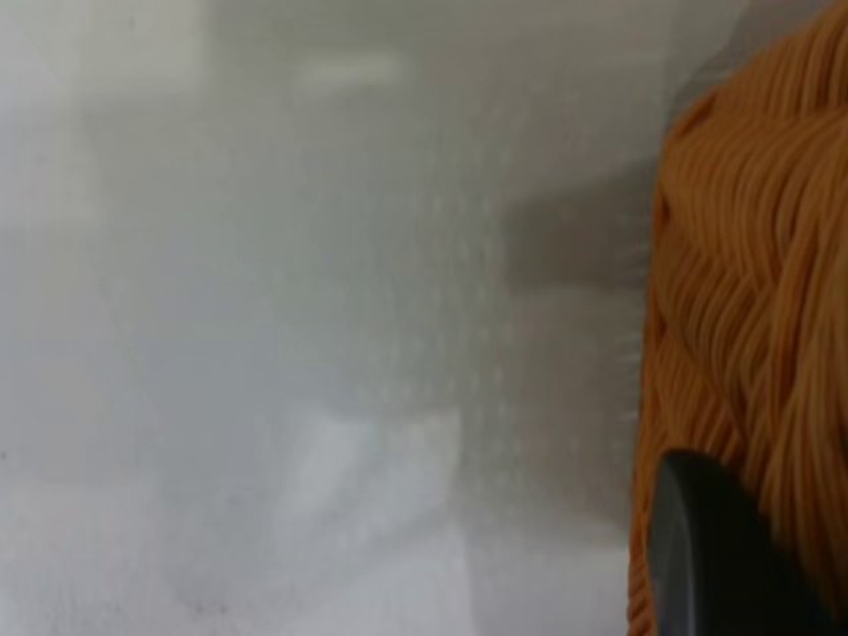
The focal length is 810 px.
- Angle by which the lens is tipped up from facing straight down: 25°
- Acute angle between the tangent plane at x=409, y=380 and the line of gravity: 90°
